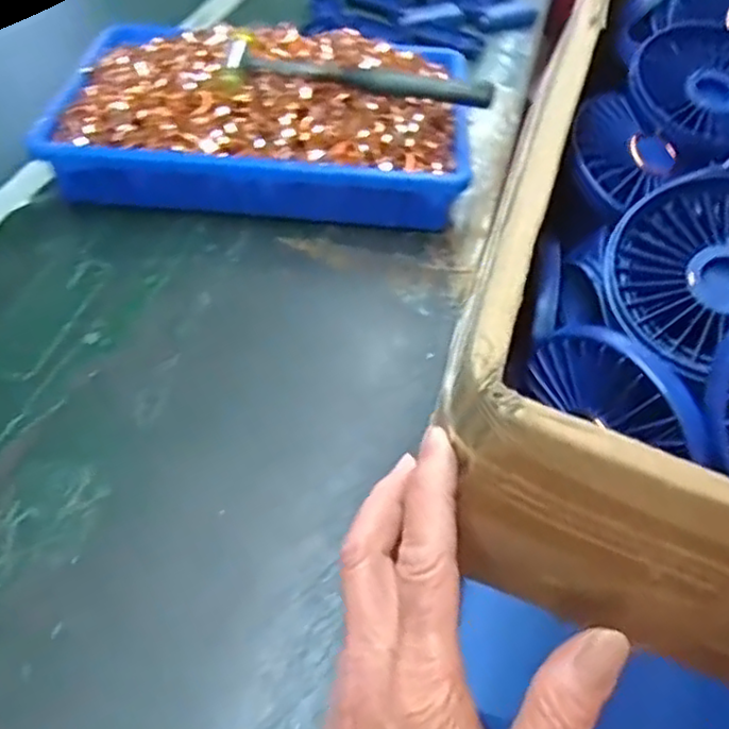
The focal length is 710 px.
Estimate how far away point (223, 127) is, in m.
0.61
